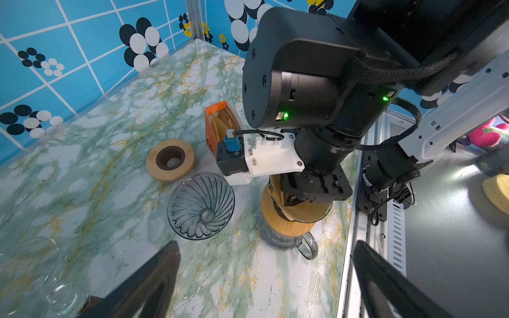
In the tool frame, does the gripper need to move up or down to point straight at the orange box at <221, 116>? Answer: Down
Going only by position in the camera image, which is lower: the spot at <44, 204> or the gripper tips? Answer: The gripper tips
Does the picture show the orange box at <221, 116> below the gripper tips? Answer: No
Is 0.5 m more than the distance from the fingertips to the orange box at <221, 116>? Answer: Yes
